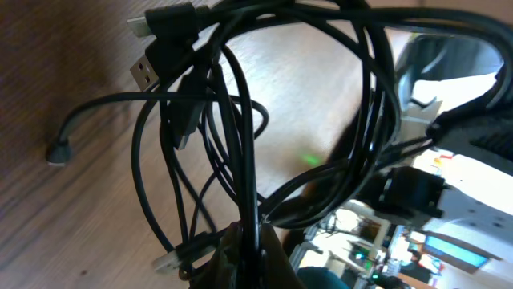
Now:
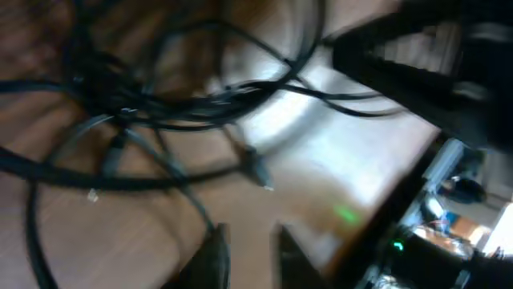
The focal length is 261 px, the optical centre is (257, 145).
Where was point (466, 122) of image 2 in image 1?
moved
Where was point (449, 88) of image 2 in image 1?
moved
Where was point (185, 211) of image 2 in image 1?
hidden
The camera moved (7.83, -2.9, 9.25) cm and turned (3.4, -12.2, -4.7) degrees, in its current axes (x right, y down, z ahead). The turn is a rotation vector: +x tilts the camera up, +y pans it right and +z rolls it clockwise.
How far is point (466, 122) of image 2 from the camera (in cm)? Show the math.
In image 1: it moved, so can't triangulate
Depth ≈ 10.6 cm
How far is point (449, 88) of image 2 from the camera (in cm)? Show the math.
In image 1: it moved, so can't triangulate
Depth ≈ 11.0 cm
